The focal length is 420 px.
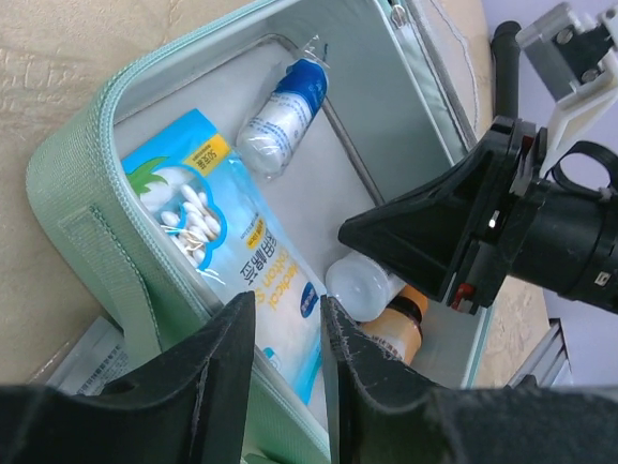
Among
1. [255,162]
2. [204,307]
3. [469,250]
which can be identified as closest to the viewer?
[204,307]

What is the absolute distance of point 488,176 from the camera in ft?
0.667

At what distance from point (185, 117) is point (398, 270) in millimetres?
155

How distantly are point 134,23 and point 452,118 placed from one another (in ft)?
0.704

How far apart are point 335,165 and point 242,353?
0.230 m

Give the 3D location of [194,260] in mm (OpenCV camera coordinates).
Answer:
(-55, 14, 202)

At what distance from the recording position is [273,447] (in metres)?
0.186

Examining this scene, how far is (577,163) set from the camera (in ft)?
2.144

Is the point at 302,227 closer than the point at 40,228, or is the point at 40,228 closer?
the point at 40,228

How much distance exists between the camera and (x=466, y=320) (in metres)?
0.307

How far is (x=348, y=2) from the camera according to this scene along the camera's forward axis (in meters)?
0.260

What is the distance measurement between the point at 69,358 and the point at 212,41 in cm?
14.3

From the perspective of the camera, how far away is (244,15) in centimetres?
17.1

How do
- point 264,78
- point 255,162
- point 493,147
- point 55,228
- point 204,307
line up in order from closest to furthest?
point 204,307 < point 55,228 < point 493,147 < point 255,162 < point 264,78

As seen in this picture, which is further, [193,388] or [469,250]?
[469,250]

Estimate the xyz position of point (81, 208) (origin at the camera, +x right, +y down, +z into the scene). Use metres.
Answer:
(-0.077, -0.008, 0.140)

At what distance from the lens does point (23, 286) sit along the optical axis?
17.2cm

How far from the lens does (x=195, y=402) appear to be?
6.8 centimetres

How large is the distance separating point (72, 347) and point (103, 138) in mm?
105

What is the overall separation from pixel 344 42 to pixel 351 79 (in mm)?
26

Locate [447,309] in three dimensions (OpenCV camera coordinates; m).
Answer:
(0.109, 0.061, 0.329)

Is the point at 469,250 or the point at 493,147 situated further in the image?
the point at 469,250

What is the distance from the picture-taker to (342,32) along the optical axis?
281mm
